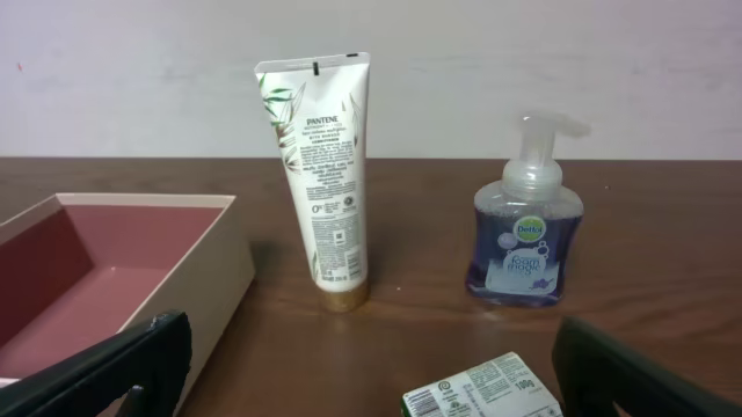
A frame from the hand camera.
- To bring the white Pantene tube to the bottle, is the motion to the right or to the left in the image?
- right
- To narrow the gap to the white Pantene tube, which vertical direction should the gripper move in the picture?
- up
- Tell me whether the white Pantene tube needs to go down or up in the image to reach the bottle.
- down
- Does moving the gripper forward 0.1 m result in the fingertips passing the white Pantene tube? Answer yes or no.
- no
